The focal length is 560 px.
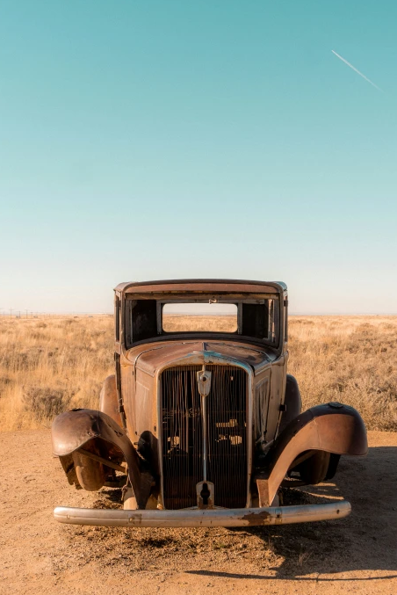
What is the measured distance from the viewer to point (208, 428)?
15.3 feet

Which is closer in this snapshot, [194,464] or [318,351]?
[194,464]

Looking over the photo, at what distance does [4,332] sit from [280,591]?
92.7 ft

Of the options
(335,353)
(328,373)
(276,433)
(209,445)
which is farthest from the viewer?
(335,353)

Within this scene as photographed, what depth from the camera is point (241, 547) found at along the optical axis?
4.95 metres

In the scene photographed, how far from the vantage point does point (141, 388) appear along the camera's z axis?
210 inches

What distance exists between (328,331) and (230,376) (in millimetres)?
27222

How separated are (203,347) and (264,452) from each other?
120 cm

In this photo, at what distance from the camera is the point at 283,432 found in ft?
16.7

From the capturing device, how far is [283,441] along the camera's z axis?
4.94 meters

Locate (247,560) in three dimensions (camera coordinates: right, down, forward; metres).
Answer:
(0.41, 2.20, 4.68)

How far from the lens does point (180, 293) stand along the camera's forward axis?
5.97 meters

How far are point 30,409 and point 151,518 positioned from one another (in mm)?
7543

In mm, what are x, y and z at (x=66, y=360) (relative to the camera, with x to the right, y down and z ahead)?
(-4000, 1924, 17079)

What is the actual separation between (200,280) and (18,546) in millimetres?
3069

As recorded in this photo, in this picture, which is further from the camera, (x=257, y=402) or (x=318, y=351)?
(x=318, y=351)

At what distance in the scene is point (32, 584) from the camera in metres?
4.32

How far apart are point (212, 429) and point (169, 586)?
1214 mm

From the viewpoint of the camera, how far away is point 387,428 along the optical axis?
968 cm

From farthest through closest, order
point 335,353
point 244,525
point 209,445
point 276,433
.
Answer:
point 335,353, point 276,433, point 209,445, point 244,525

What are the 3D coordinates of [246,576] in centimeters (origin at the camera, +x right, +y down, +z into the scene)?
(38, 219, 438)

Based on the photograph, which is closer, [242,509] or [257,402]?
[242,509]

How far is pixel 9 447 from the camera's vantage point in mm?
8741
